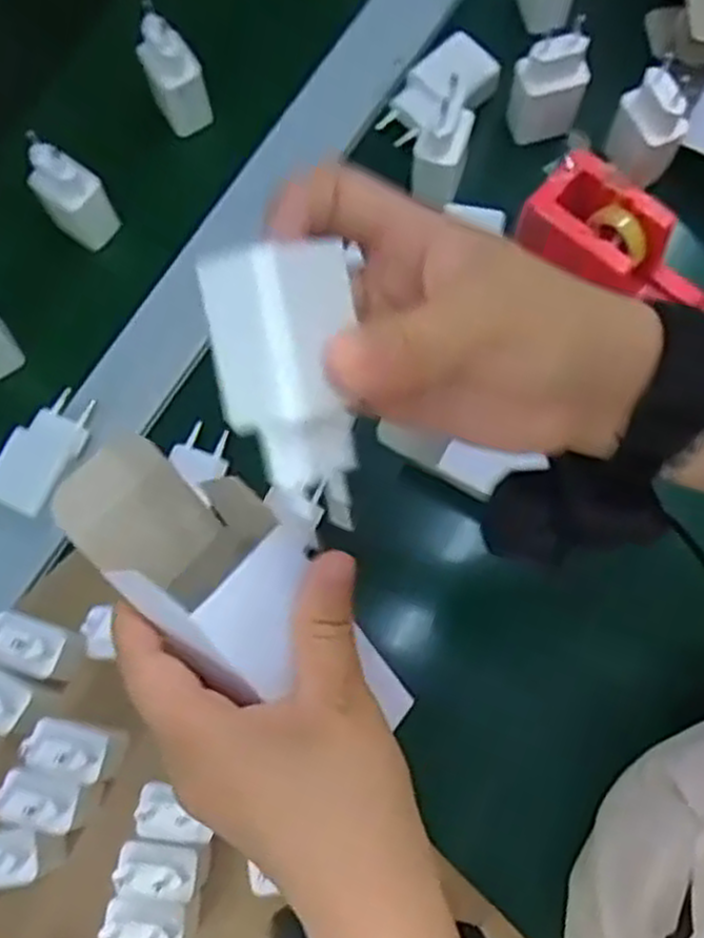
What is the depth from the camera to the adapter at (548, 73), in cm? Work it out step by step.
Opposite edges: (580, 17), (558, 137)
Real size across the view ≈ 7.7 cm
Apparent size = √((580 − 558)² + (137 − 17)²) = 122 px
Focal length ≈ 820 px
Distance from the camera = focal length × real size / apparent size = 820 × 7.7 / 122 = 51.8 cm
